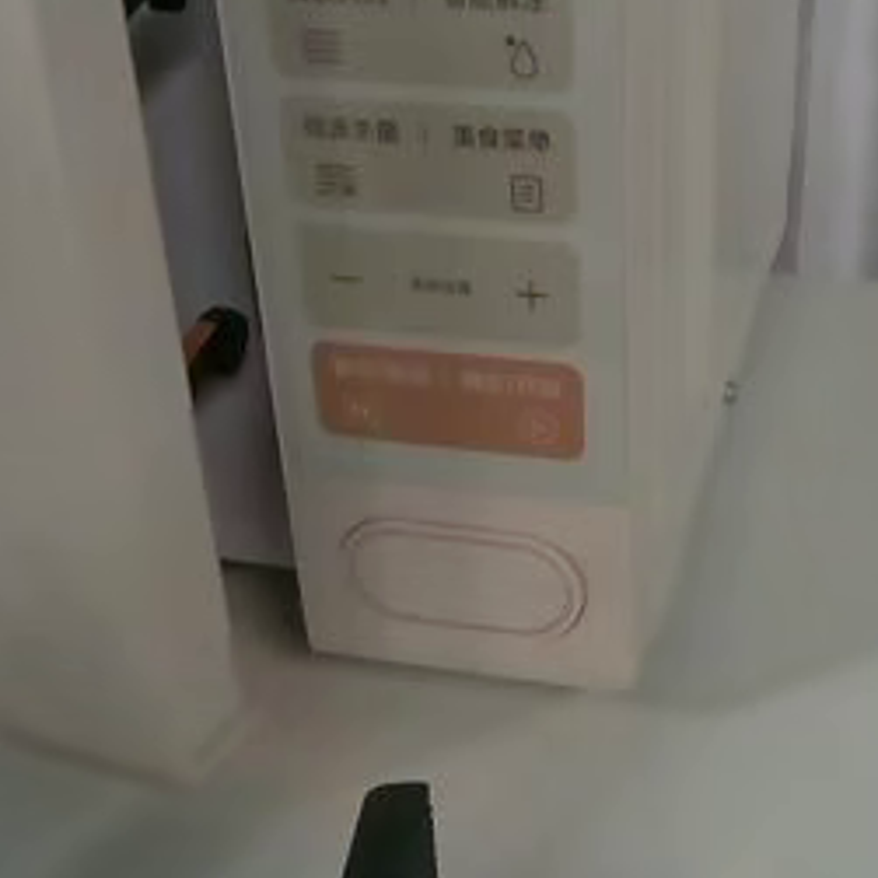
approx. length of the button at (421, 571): 5 cm
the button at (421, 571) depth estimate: 32 cm
